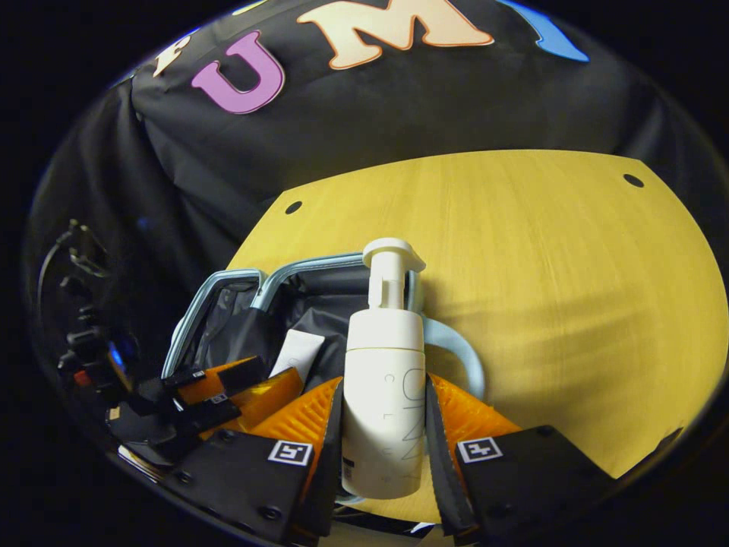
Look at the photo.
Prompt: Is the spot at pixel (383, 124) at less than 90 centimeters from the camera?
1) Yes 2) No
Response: 1)

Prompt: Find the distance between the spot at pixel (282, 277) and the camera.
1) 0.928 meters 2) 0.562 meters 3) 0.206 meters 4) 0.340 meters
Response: 4)

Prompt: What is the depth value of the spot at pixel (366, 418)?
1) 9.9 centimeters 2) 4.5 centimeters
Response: 1)

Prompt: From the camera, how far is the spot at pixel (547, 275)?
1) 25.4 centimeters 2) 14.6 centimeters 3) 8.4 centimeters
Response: 1)

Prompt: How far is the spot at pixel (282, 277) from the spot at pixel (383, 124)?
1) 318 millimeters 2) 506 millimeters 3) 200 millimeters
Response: 2)

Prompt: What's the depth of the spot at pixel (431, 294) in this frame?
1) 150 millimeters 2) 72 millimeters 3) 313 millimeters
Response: 3)

